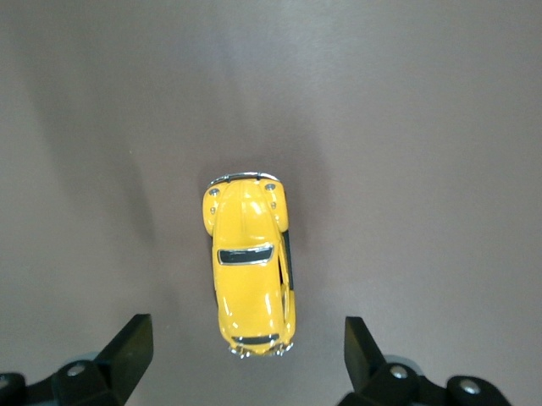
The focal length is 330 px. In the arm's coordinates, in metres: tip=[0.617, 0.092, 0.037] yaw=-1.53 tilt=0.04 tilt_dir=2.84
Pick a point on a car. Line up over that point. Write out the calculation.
Car: at (249, 275)
Going straight down, the gripper lands at: (252, 314)
Error right in the image ≈ -0.001 m
Error up in the image ≈ 0.022 m
Image right, in the arm's axes = (cos(yaw), sin(yaw)) = (cos(-1.53), sin(-1.53)) = (0.041, -0.999)
Image up, in the arm's axes = (-sin(yaw), cos(yaw)) = (0.999, 0.041)
Move = error right × image right + error up × image up = -0.001 × (0.041, -0.999) + 0.022 × (0.999, 0.041) = (0.022, 0.002) m
New position = tip + move = (0.617, 0.092) + (0.022, 0.002) = (0.639, 0.094) m
Length of the move = √(0.022² + 0.002²) = 0.022 m
Lined up before moving (within 0.02 m)? 0.022 ≥ 0.02, so no
